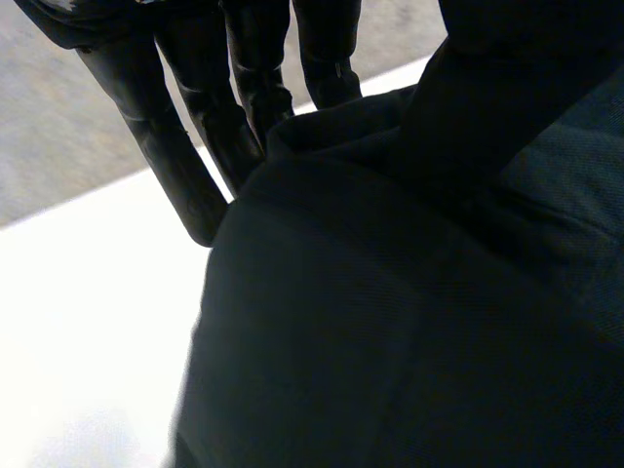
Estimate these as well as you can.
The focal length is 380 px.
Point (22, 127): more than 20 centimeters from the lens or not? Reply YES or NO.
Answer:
YES
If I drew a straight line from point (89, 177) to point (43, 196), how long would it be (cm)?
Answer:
about 7.2 centimeters
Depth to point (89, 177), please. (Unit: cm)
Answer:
about 57.5 centimeters
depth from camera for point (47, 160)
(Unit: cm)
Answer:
about 54.9 centimeters
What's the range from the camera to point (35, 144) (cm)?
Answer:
about 53.6 centimeters
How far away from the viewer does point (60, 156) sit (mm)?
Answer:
about 552 millimeters
